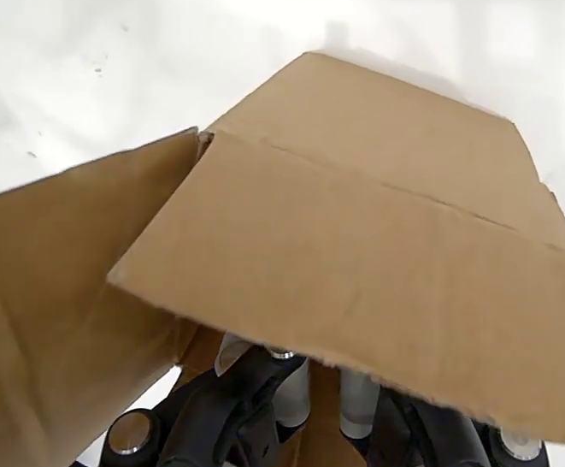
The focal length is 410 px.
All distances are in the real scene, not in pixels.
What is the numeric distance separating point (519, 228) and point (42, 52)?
0.190 meters

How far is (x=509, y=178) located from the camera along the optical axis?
0.095 m

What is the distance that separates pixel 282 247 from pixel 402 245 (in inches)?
0.82

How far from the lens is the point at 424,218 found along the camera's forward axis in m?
0.075

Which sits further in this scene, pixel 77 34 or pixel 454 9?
pixel 77 34

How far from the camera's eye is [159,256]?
0.064m

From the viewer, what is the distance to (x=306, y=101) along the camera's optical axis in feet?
0.344

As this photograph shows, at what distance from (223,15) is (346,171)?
98mm

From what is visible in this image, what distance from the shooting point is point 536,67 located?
4.85 inches

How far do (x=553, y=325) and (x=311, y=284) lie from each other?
1.64 inches

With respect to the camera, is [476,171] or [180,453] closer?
[180,453]

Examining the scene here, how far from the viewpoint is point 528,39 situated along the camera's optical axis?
0.120 meters

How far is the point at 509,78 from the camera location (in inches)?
5.03

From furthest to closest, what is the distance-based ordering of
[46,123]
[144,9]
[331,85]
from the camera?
[46,123]
[144,9]
[331,85]

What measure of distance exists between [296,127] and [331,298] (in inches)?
1.76

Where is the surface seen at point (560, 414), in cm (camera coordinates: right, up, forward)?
(3.9, -2.7, 5.4)

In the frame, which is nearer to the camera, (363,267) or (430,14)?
(363,267)

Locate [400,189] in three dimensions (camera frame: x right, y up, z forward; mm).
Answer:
(21, 8, 80)

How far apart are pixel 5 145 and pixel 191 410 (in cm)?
19.4

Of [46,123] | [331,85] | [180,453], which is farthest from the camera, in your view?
[46,123]

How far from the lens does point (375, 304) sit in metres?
0.062

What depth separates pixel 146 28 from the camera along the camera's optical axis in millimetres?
157

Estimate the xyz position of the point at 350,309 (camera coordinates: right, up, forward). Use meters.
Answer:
(0.009, -0.012, 0.062)
